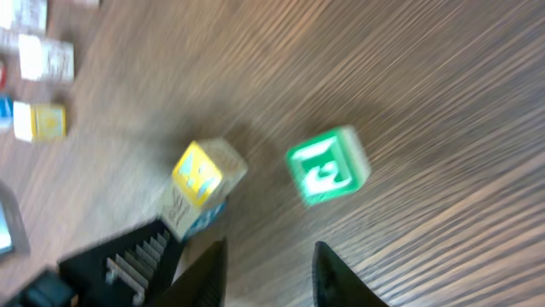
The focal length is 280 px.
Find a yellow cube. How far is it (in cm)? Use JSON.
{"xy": [38, 119], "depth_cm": 25.7}
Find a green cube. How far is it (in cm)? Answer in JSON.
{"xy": [328, 165], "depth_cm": 12.8}
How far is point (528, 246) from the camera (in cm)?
12.3
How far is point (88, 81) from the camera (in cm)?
25.1
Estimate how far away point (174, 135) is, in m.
0.21
